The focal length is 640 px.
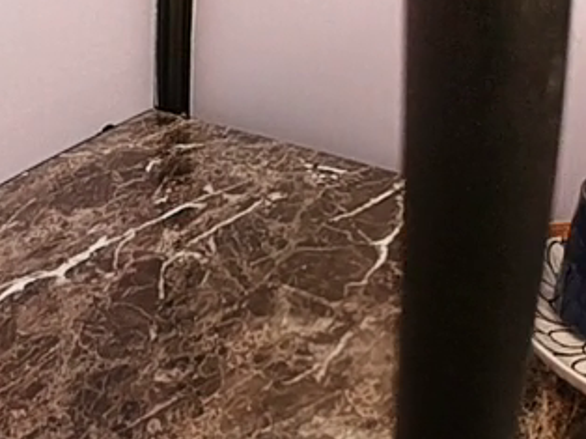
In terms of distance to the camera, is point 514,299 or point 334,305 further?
point 334,305

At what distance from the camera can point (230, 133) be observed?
63.7 cm

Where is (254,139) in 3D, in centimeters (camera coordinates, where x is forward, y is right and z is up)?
(62.4, -3.8, 7.8)

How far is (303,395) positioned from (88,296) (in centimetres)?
15.8

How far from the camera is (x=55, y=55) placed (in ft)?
1.916

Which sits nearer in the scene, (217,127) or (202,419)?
(202,419)

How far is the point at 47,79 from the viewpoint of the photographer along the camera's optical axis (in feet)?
1.919

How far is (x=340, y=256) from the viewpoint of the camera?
1.468 feet

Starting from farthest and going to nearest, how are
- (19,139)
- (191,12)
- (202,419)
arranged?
1. (191,12)
2. (19,139)
3. (202,419)

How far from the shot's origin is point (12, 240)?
449 millimetres

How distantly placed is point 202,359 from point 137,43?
1.481ft

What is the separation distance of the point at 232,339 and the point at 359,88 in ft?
1.190

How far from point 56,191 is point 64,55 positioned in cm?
15.9

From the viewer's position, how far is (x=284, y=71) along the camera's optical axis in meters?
0.686

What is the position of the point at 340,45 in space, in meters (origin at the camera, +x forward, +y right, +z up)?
(0.639, 0.046, 0.178)

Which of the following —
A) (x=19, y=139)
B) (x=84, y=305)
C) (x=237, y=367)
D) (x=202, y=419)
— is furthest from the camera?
(x=19, y=139)

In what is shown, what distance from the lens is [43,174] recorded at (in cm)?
54.2

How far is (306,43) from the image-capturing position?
65.9 cm

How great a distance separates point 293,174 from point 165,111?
0.260m

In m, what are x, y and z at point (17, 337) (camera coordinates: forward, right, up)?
(0.357, -0.167, -0.066)

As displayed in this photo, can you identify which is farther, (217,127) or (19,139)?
(217,127)

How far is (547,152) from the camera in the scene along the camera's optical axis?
42 millimetres

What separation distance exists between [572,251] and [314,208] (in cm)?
21.1
